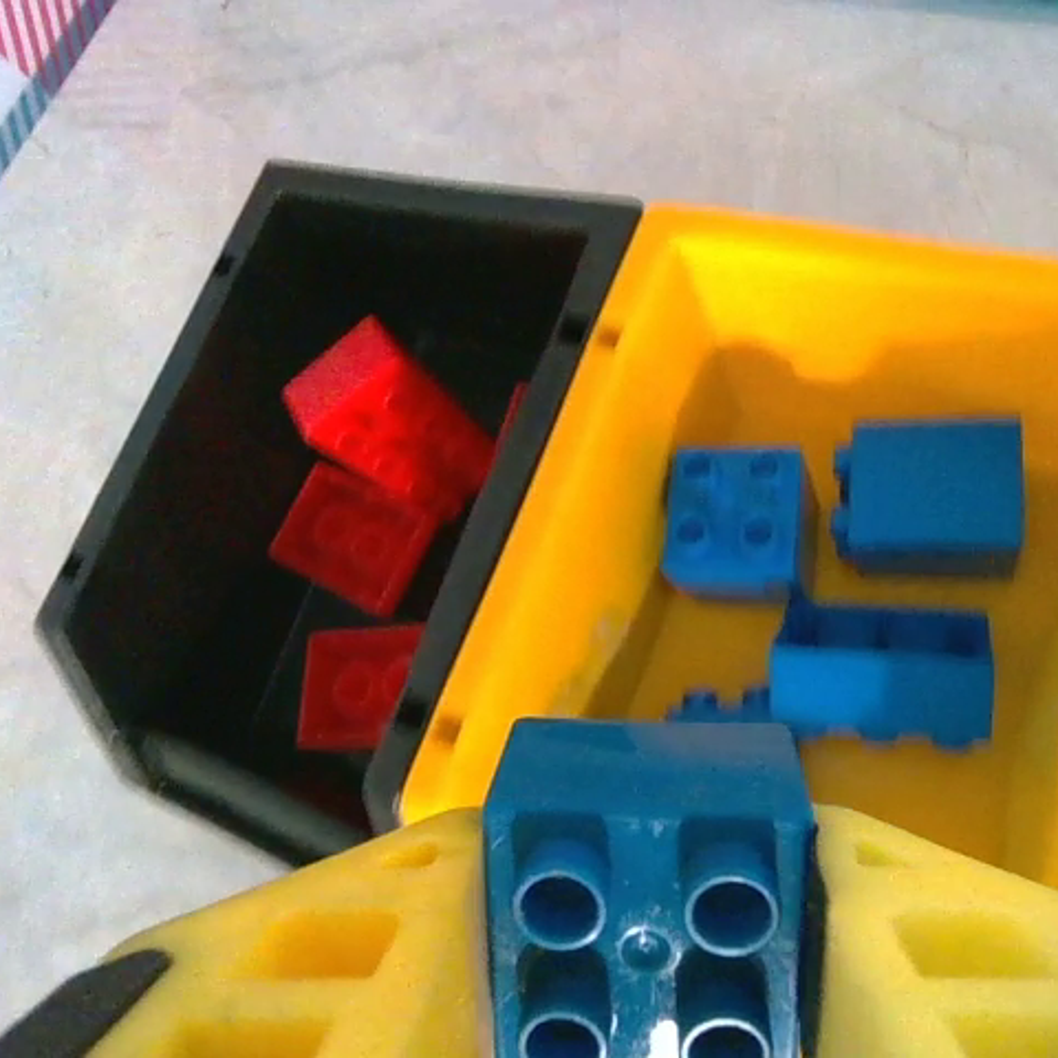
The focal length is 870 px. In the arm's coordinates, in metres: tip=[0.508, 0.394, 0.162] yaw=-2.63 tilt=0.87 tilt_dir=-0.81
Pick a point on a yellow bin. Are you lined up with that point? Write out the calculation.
Yellow bin: pixel (746, 329)
Spot straight below the gripper: (645, 858)
Error right in the picture ≈ 0.004 m
Error up in the picture ≈ 0.123 m
Picture right, in the arm's axes = (cos(yaw), sin(yaw)) = (cos(-2.63), sin(-2.63)) = (-0.872, -0.490)
Picture up, in the arm's axes = (-sin(yaw), cos(yaw)) = (0.490, -0.872)
Move = error right × picture right + error up × picture up = 0.004 × (-0.872, -0.490) + 0.123 × (0.490, -0.872) = (0.057, -0.109) m
Target = tip + move = (0.508, 0.394) + (0.057, -0.109) = (0.565, 0.285) m
Distance to move = √(0.057² + (-0.109)²) = 0.123 m
Lined up (within 0.02 m)? 0.123 ≥ 0.02, so no
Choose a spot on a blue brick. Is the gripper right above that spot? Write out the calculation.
Blue brick: pixel (929, 490)
Spot straight below the gripper: (645, 858)
Error right in the picture ≈ 0.041 m
Error up in the picture ≈ 0.080 m
Picture right, in the arm's axes = (cos(yaw), sin(yaw)) = (cos(-2.63), sin(-2.63)) = (-0.872, -0.490)
Picture up, in the arm's axes = (-sin(yaw), cos(yaw)) = (0.490, -0.872)
Move = error right × picture right + error up × picture up = 0.041 × (-0.872, -0.490) + 0.080 × (0.490, -0.872) = (0.003, -0.090) m
Target = tip + move = (0.508, 0.394) + (0.003, -0.090) = (0.511, 0.304) m
Distance to move = √(0.003² + (-0.090)²) = 0.090 m
Lined up (within 0.02 m)? 0.090 ≥ 0.02, so no
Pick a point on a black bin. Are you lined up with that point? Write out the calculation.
Black bin: pixel (173, 627)
Spot straight below the gripper: (645, 858)
Error right in the picture ≈ -0.166 m
Error up in the picture ≈ 0.066 m
Picture right, in the arm's axes = (cos(yaw), sin(yaw)) = (cos(-2.63), sin(-2.63)) = (-0.872, -0.490)
Picture up, in the arm's axes = (-sin(yaw), cos(yaw)) = (0.490, -0.872)
Move = error right × picture right + error up × picture up = -0.166 × (-0.872, -0.490) + 0.066 × (0.490, -0.872) = (0.177, 0.024) m
Target = tip + move = (0.508, 0.394) + (0.177, 0.024) = (0.685, 0.418) m
Distance to move = √(0.177² + 0.024²) = 0.179 m
Lined up (within 0.02 m)? 0.179 ≥ 0.02, so no
